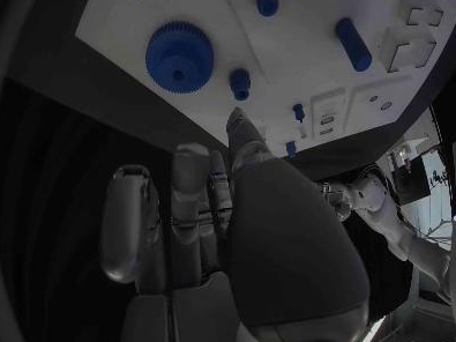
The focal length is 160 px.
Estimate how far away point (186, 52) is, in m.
0.099
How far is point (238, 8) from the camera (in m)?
0.081
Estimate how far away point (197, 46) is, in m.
0.102
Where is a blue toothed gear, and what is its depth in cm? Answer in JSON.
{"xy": [179, 56], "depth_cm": 9.7}
